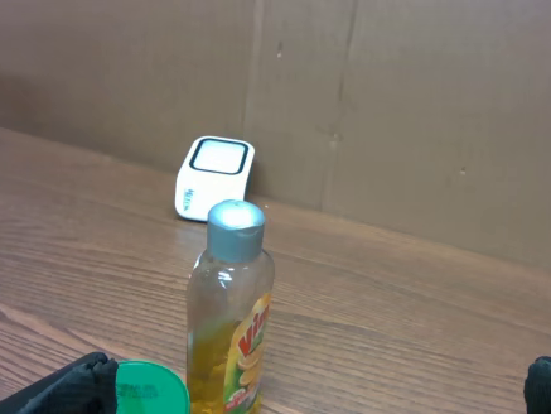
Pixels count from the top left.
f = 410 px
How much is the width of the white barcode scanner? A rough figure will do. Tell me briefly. About 4 inches, judging by the image.
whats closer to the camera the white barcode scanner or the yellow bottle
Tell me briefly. I'd say the yellow bottle.
